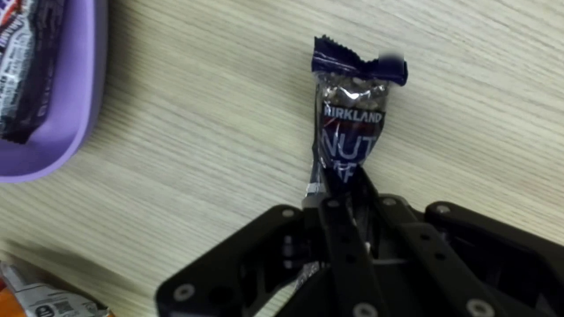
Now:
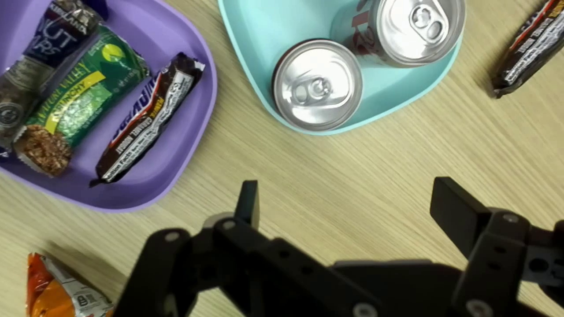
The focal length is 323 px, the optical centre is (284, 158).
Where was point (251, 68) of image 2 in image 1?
out of view
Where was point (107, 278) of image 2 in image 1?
[90, 277]
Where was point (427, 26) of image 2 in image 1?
out of view
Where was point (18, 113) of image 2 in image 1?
out of view
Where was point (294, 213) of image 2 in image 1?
hidden
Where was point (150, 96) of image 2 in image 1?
out of view
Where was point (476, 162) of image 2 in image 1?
out of view
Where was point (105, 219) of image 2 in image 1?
[57, 197]
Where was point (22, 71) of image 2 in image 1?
out of view
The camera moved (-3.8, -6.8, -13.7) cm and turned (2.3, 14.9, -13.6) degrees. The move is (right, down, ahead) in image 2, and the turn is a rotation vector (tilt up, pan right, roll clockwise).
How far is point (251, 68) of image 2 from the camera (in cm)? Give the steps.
In image 1: out of view, so can't triangulate
Depth ≈ 26.3 cm
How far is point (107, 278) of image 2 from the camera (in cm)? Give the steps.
In image 1: (90, 277)
Lens distortion: small
With the camera's turn undone = (90, 277) rotated by (-2.3, -14.9, 13.6) degrees = (-87, 250)
Parallax in x = -87 - 107 = -194 px
Pixels from centre = -87 - 284 = -371 px
Depth = (focal length × move right - pixels from centre × move ahead) / parallax = (323 × (-3.8) - (-371) × (-13.7)) / (-194) = (-1227.4 - 5082.7) / (-194) = -6310.1 / (-194) = 32.5 cm
